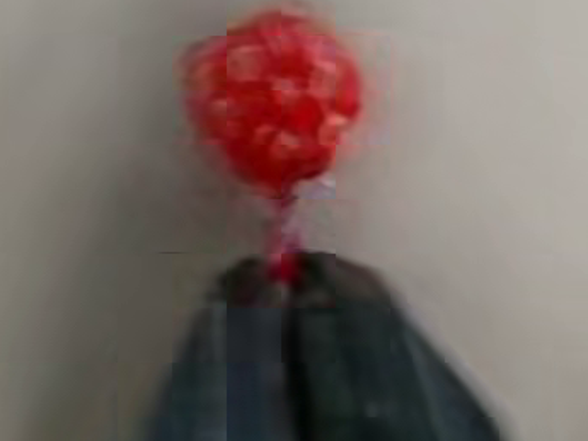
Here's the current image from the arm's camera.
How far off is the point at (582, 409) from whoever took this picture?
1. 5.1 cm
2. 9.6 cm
2. 9.6 cm
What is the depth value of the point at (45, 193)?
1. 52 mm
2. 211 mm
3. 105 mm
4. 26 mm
3. 105 mm
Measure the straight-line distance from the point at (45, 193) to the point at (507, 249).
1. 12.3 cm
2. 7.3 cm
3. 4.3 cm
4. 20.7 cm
2. 7.3 cm
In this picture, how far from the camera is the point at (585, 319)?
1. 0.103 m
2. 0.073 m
1. 0.103 m
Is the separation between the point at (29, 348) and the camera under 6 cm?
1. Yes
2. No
2. No
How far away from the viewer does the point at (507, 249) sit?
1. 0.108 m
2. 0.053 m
1. 0.108 m
